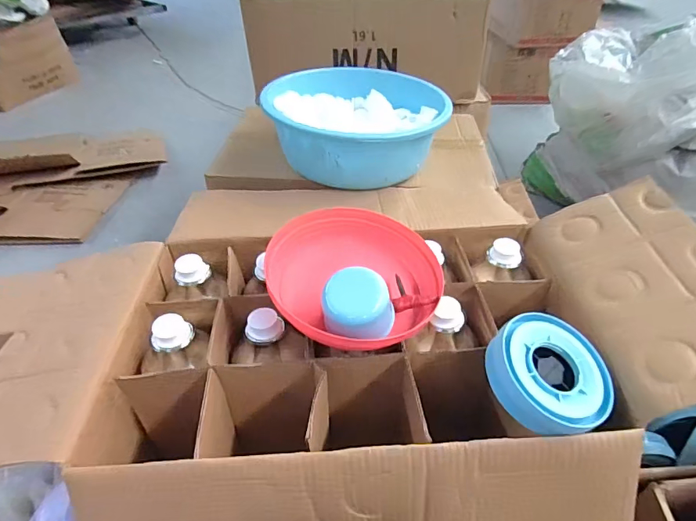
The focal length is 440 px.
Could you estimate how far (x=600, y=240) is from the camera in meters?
0.604

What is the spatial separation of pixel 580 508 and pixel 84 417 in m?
0.543

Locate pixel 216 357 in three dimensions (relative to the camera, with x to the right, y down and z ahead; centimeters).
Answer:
(-16.5, 12.3, 55.8)

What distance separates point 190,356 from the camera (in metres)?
0.582

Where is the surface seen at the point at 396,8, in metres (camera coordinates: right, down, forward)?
(0.112, -0.576, 1.027)

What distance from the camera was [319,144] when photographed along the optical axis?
770 millimetres

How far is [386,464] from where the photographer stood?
0.436m

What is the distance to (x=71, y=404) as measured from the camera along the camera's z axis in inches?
19.26

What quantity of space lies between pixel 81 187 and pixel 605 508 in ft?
6.270

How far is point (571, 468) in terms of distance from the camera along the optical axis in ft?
1.462

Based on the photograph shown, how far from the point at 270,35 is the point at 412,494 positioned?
1.002 meters

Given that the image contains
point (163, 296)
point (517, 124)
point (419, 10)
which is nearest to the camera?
point (163, 296)

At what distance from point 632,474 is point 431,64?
3.157 feet

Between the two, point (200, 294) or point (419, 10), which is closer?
point (200, 294)

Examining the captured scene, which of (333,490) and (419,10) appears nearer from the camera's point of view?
(333,490)

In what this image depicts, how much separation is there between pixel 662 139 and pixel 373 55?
0.797m

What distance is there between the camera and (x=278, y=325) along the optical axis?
58.5 centimetres

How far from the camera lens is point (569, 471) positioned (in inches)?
17.61

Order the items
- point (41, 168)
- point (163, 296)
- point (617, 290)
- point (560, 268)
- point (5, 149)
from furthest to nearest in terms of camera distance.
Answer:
point (5, 149), point (41, 168), point (163, 296), point (560, 268), point (617, 290)

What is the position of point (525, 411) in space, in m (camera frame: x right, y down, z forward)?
(0.183, 0.155, 0.446)

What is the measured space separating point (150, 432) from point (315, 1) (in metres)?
0.935

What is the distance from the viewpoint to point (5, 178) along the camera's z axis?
5.726ft
